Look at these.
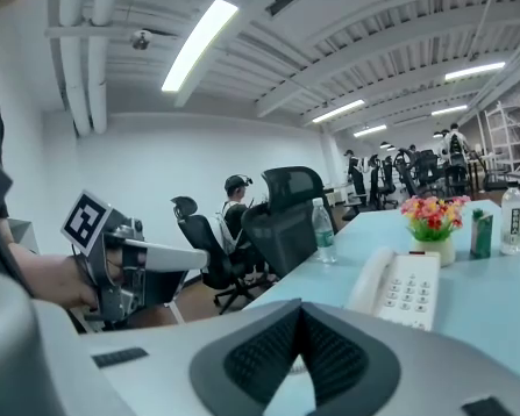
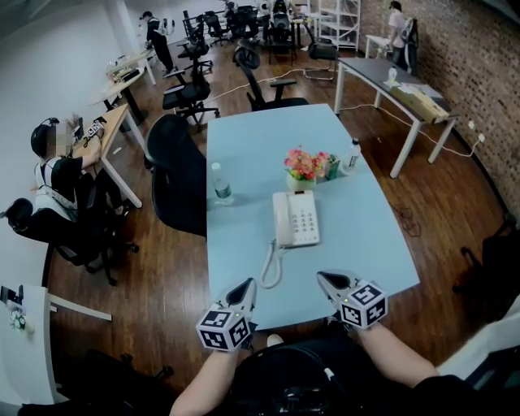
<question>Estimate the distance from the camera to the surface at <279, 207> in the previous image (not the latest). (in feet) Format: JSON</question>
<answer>{"estimate_ft": 2.1}</answer>
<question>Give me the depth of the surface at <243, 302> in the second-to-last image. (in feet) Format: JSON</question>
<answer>{"estimate_ft": 5.7}</answer>
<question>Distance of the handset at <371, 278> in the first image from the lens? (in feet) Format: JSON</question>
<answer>{"estimate_ft": 1.0}</answer>
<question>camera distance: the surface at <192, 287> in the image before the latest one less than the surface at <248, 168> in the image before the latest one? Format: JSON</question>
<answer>{"estimate": true}</answer>
